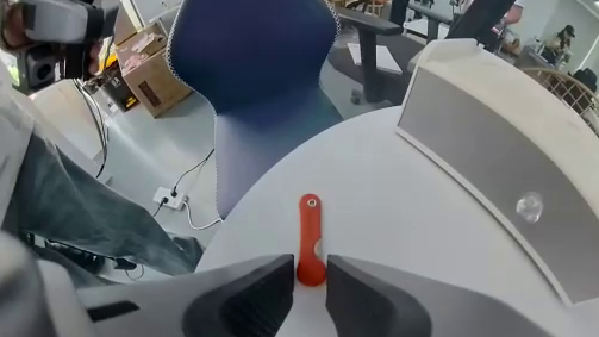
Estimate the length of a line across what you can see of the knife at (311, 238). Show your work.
Actual size ≈ 6.5 cm
Endpoints: (311, 194), (311, 286)
Size in the image = 286 - 194 = 92 px
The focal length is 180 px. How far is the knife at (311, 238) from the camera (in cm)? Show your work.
Distance = focal length · actual size / size in the image = 180 · 6.5 / 92 = 12.7 cm
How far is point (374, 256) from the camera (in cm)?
10.8
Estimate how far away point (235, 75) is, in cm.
45.0
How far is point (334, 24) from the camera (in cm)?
40.2
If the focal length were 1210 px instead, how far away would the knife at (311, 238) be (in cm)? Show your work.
Distance = focal length · actual size / size in the image = 1210 · 6.5 / 92 = 85.5 cm
